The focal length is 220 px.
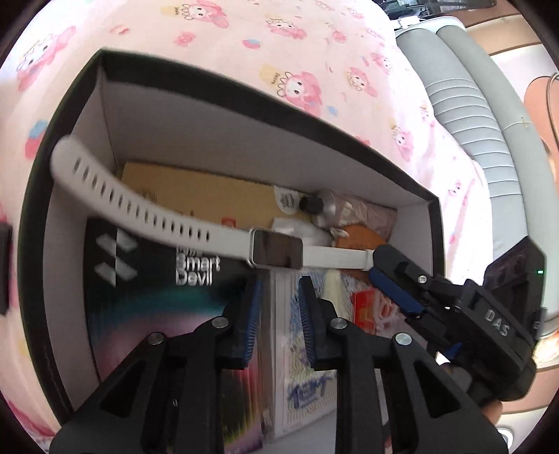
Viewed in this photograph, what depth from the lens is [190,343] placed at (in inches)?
2.75

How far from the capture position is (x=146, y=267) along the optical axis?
0.303 ft

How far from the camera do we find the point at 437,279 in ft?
0.326

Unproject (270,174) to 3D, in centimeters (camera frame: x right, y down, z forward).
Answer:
(-0.5, -3.7, 14.5)

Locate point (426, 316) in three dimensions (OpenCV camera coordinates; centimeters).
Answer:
(12.9, 7.6, 14.1)

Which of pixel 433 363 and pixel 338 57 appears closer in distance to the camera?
pixel 433 363

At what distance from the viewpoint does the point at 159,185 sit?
121 mm

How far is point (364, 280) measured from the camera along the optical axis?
0.604 ft

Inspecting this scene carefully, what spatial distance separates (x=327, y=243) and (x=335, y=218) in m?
0.024

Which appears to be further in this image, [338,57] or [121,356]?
[338,57]

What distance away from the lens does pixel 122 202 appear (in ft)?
0.222

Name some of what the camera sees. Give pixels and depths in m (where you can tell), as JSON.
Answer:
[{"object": "open black box", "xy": [244, 101], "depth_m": 0.072}, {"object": "grey padded headboard", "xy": [472, 104]}, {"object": "pink cartoon bedsheet", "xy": [280, 52], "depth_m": 0.223}, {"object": "white smartwatch", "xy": [276, 249], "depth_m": 0.123}]

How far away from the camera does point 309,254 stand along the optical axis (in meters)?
0.142

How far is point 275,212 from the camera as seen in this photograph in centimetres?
16.7

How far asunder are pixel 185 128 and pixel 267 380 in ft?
0.534

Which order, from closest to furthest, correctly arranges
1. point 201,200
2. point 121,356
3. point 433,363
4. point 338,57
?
point 433,363
point 121,356
point 201,200
point 338,57

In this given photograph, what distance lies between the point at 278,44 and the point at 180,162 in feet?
0.836

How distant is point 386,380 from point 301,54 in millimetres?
372
